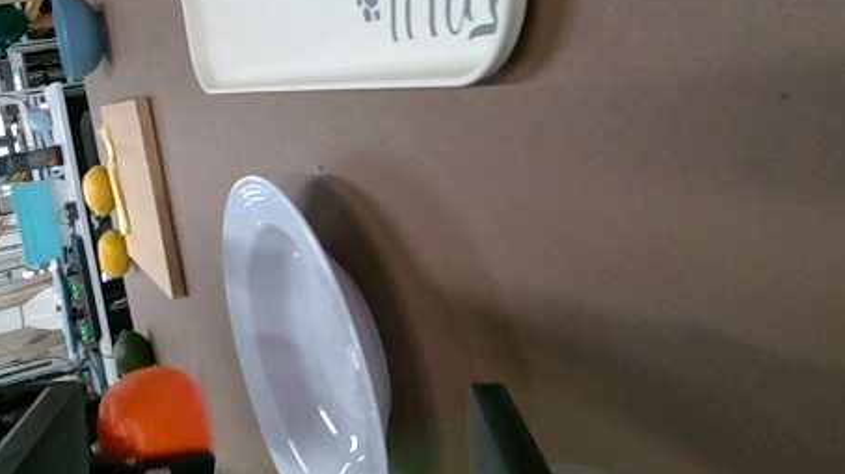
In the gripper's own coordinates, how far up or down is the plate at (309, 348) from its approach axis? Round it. Down by 10 cm
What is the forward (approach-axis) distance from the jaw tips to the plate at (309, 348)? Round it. 27 cm
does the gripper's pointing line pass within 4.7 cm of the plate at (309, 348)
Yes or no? No
